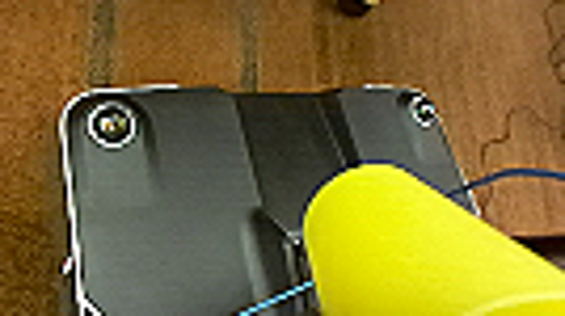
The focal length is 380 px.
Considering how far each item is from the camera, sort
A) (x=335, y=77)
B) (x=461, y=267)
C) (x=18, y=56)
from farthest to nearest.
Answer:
1. (x=335, y=77)
2. (x=18, y=56)
3. (x=461, y=267)

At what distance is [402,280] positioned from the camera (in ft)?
0.397

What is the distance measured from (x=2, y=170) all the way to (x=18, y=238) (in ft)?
0.386

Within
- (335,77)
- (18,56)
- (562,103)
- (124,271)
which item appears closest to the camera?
(124,271)

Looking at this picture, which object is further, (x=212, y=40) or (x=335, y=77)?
(x=335, y=77)

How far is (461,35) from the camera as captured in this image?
1.371 meters

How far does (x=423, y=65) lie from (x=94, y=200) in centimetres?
109.7

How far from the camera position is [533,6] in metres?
1.682

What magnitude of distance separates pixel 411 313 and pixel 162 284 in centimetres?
35.3

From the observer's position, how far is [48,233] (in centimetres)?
62.9

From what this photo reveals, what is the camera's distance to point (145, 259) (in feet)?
1.346

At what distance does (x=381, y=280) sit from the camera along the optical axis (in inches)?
4.98

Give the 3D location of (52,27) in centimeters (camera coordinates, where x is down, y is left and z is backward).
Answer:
(-25.0, 43.9, -71.5)

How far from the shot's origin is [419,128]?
689 millimetres

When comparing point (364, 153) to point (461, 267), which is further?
point (364, 153)

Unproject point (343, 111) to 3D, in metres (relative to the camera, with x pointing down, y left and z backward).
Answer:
(-0.076, -0.099, -0.631)

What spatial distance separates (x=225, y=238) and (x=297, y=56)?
65.6 cm

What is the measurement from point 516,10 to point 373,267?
1841 millimetres

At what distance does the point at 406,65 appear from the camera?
46.94 inches

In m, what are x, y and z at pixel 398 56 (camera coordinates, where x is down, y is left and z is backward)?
(-0.307, -0.350, -1.182)

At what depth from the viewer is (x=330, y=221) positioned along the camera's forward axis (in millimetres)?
163

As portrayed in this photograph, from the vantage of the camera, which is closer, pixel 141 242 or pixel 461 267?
pixel 461 267

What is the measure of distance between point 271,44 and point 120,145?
23.83 inches
